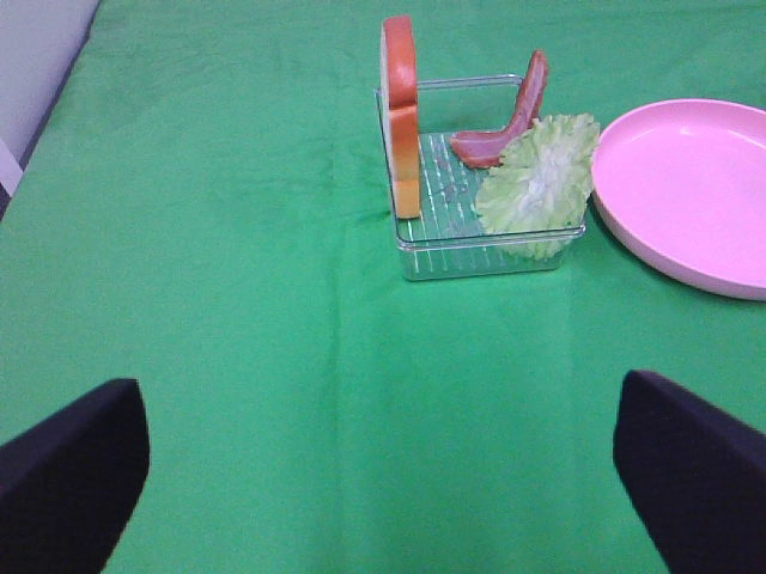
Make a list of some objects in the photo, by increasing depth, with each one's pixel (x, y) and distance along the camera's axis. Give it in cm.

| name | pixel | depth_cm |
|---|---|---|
| wire dish rack | [449, 239] | 41.3 |
| green lettuce leaf | [542, 181] | 46.2 |
| pink plate | [680, 183] | 49.8 |

